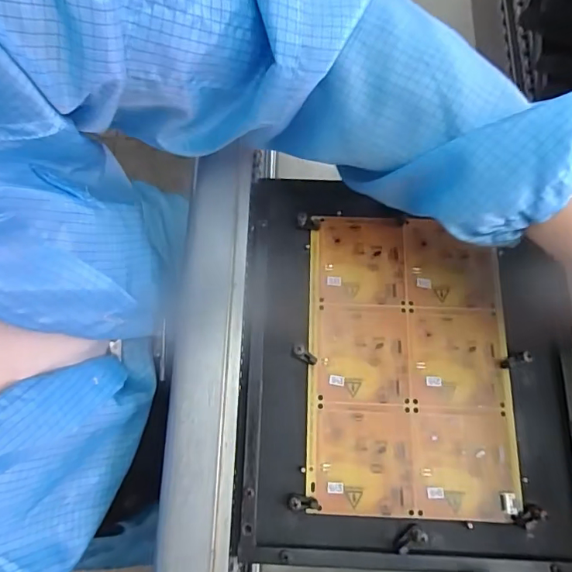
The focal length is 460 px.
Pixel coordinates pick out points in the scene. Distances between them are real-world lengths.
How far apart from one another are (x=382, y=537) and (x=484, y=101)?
27.4cm

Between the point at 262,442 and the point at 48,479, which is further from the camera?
the point at 262,442

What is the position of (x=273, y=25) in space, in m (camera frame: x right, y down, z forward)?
(-0.006, -0.127, 0.219)

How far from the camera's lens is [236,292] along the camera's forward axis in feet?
1.131

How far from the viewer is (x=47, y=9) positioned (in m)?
0.178

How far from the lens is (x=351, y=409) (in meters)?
0.329

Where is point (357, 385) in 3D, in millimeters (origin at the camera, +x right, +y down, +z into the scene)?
(51, 71, 334)

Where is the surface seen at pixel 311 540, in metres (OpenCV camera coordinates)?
(0.017, 0.166, 0.309)

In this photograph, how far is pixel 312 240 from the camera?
35.9 centimetres

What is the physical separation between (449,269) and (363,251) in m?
0.066

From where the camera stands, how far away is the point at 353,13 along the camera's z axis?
9.17 inches

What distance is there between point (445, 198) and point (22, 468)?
0.907 feet

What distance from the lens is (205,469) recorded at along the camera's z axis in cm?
30.9

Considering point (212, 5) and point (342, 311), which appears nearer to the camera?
point (212, 5)

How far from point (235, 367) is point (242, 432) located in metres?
0.045

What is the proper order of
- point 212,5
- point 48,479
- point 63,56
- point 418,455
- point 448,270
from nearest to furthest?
1. point 63,56
2. point 212,5
3. point 48,479
4. point 418,455
5. point 448,270

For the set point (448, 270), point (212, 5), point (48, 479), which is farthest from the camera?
point (448, 270)

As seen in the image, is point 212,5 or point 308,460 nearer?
point 212,5

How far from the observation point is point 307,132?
0.913ft

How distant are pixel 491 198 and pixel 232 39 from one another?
0.153m

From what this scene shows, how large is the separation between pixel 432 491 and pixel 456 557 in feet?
0.129

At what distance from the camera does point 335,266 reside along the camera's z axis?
356mm

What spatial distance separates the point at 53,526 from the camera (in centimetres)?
29.7
